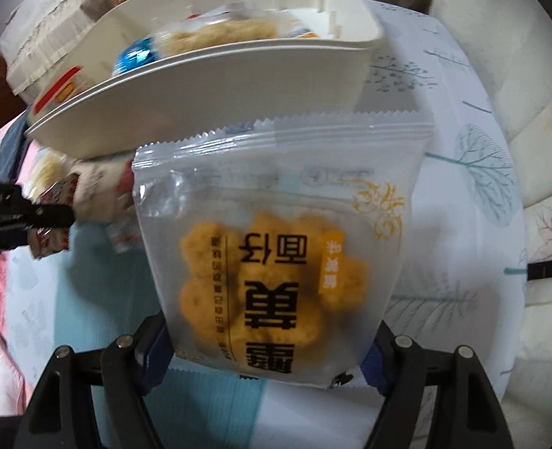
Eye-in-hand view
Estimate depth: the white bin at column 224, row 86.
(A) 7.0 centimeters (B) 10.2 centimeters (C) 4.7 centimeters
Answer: (B)
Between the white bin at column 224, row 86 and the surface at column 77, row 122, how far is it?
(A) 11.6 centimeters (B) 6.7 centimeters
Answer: (A)
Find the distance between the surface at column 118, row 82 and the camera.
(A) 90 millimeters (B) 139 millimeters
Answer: (A)
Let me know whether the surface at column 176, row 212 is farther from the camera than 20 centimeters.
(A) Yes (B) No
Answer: (B)
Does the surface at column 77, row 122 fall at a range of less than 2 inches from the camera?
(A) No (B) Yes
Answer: (A)
